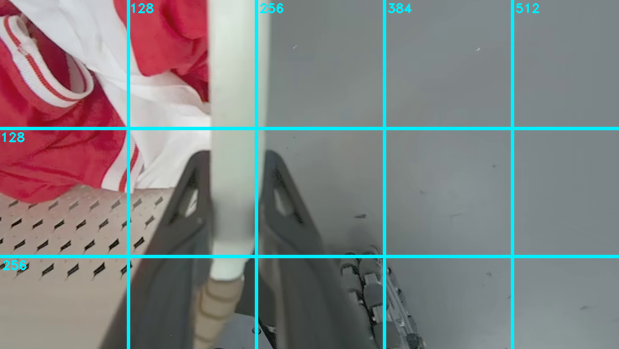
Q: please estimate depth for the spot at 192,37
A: 0.156 metres
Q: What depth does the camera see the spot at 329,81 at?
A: 0.441 metres
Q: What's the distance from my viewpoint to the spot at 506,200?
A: 0.486 metres
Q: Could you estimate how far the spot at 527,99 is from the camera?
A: 0.445 metres
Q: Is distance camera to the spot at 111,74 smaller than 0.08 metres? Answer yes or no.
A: No
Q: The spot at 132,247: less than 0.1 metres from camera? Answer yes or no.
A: No
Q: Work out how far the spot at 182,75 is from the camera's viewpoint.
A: 0.174 metres
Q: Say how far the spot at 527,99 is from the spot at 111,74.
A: 0.409 metres
